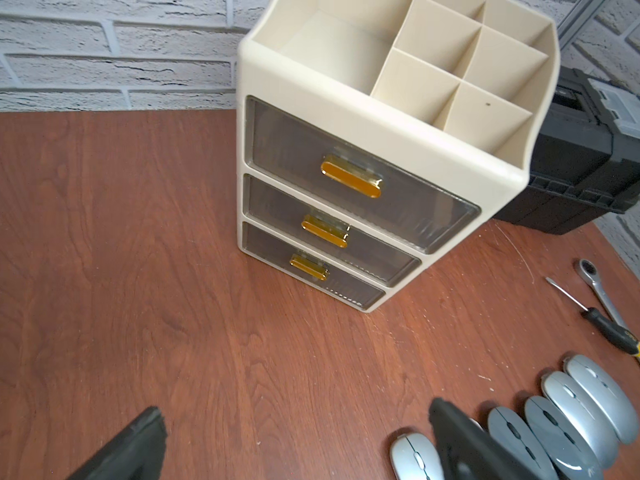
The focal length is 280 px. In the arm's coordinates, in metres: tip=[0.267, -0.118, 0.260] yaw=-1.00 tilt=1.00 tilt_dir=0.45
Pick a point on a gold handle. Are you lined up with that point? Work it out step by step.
Gold handle: at (353, 176)
Spot straight below the gripper: (259, 421)
Gap right in the picture ≈ 0.050 m
Gap up in the picture ≈ 0.152 m
Picture right, in the arm's axes = (cos(yaw), sin(yaw)) = (cos(-1.00), sin(-1.00)) = (0.540, -0.841)
Picture up, in the arm's axes = (-sin(yaw), cos(yaw)) = (0.841, 0.540)
Move = gap right × picture right + gap up × picture up = 0.050 × (0.540, -0.841) + 0.152 × (0.841, 0.540) = (0.155, 0.040) m
Goal = tip + move = (0.267, -0.118) + (0.155, 0.040) = (0.422, -0.078) m
Length of the move = √(0.155² + 0.040²) = 0.160 m
Lined up (within 0.02 m)? 0.160 ≥ 0.02, so no
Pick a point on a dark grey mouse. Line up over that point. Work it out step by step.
Dark grey mouse: at (576, 462)
Spot straight below the gripper: (259, 421)
Gap right in the picture ≈ 0.374 m
Gap up in the picture ≈ -0.043 m
Picture right, in the arm's axes = (cos(yaw), sin(yaw)) = (cos(-1.00), sin(-1.00)) = (0.540, -0.841)
Picture up, in the arm's axes = (-sin(yaw), cos(yaw)) = (0.841, 0.540)
Move = gap right × picture right + gap up × picture up = 0.374 × (0.540, -0.841) + (-0.043) × (0.841, 0.540) = (0.166, -0.338) m
Goal = tip + move = (0.267, -0.118) + (0.166, -0.338) = (0.433, -0.456) m
Length of the move = √(0.166² + (-0.338)²) = 0.377 m
Lined up to begin with (within 0.02 m)? 0.377 ≥ 0.02, so no
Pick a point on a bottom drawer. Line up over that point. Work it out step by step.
Bottom drawer: at (267, 246)
Spot straight below the gripper: (259, 421)
Gap right in the picture ≈ -0.006 m, after correcting for the viewing angle (in raw pixels, the point is right of the landing spot)
Gap up in the picture ≈ 0.180 m
Picture right, in the arm's axes = (cos(yaw), sin(yaw)) = (cos(-1.00), sin(-1.00)) = (0.540, -0.841)
Picture up, in the arm's axes = (-sin(yaw), cos(yaw)) = (0.841, 0.540)
Move = gap right × picture right + gap up × picture up = -0.006 × (0.540, -0.841) + 0.180 × (0.841, 0.540) = (0.148, 0.102) m
Goal = tip + move = (0.267, -0.118) + (0.148, 0.102) = (0.415, -0.016) m
Length of the move = √(0.148² + 0.102²) = 0.180 m
Lined up to begin with (within 0.02 m)? 0.180 ≥ 0.02, so no
